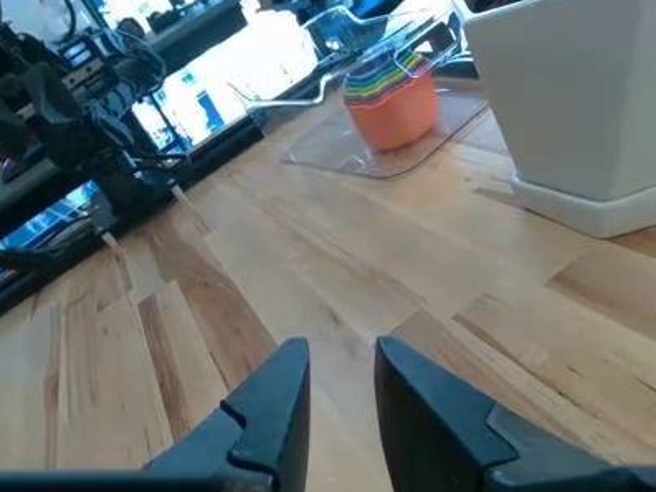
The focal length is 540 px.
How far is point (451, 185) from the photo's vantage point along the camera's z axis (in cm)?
42.1

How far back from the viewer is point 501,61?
0.265m

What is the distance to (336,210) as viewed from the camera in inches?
18.76

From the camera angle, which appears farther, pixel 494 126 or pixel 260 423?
pixel 494 126

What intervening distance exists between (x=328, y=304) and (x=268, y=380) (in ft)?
0.951

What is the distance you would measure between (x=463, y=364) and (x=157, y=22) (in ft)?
3.825

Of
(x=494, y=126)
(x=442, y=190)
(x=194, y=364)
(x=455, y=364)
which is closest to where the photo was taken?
(x=455, y=364)

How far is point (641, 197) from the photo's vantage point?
0.928 ft

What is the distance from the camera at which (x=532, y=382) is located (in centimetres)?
25.1

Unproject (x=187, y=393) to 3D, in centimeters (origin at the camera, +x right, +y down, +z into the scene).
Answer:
(-9.7, 10.2, 36.0)

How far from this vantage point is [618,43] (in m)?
0.230

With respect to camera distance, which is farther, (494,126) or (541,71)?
(494,126)

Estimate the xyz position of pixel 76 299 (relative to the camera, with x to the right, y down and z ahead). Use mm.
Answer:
(-285, 61, 589)

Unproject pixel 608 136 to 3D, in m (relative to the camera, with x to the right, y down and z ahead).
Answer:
(0.132, -0.051, 0.262)

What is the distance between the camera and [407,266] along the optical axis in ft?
1.197

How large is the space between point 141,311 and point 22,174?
2.496ft

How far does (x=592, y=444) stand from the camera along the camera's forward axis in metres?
0.217

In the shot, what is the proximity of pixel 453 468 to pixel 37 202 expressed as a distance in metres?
1.099

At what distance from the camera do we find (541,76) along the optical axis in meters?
0.259

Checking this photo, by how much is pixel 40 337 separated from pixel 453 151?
1.508 feet

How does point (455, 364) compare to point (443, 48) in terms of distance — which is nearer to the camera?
point (455, 364)

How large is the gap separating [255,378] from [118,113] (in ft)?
2.211

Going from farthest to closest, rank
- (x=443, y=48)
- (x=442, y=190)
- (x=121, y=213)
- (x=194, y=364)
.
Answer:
(x=121, y=213), (x=443, y=48), (x=442, y=190), (x=194, y=364)
